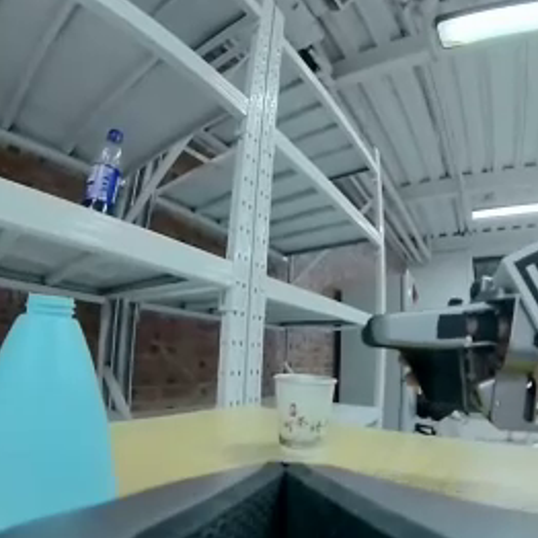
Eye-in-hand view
<question>For the cup, is its width over 5 inches?</question>
<answer>no</answer>
